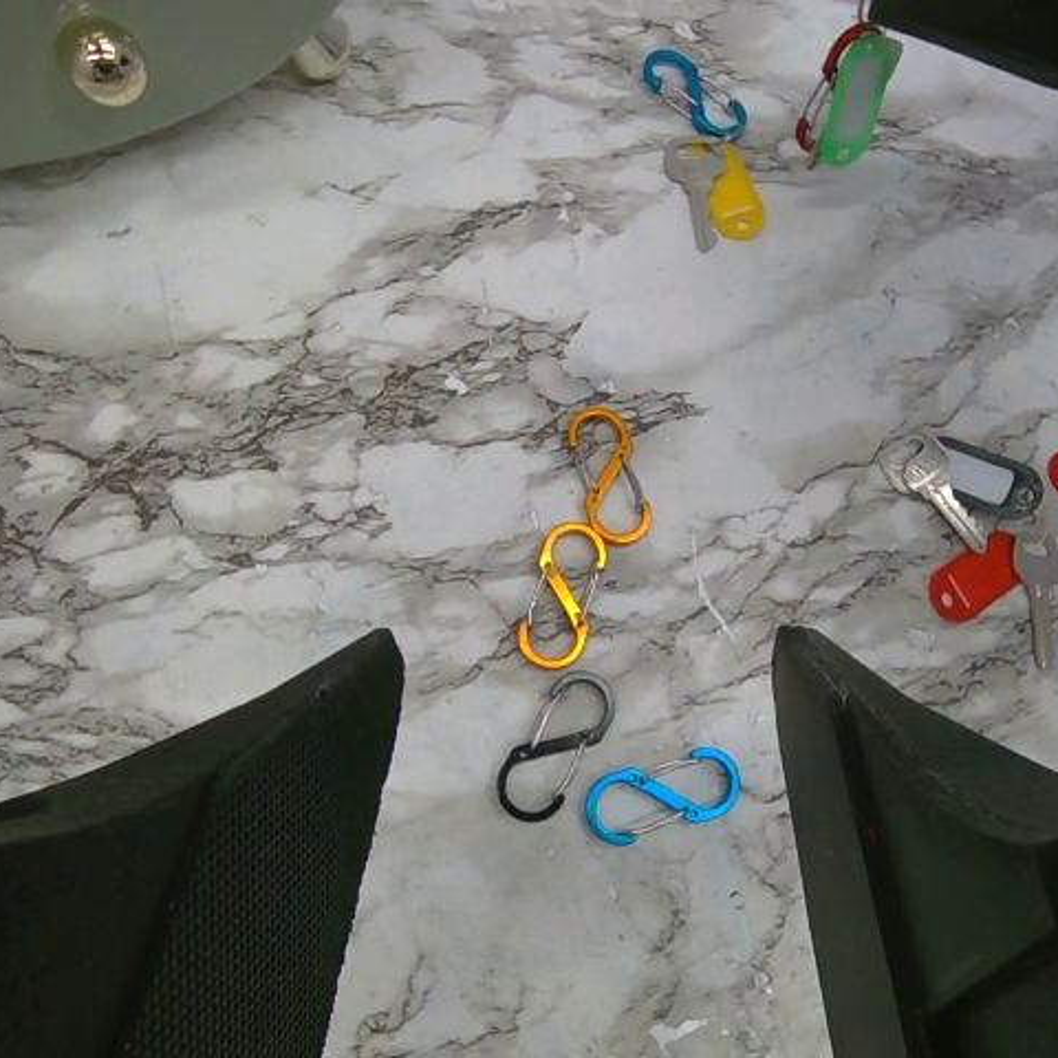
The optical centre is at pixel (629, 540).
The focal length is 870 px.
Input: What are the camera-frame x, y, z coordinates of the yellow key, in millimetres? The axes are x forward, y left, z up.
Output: (353, -44, 136)
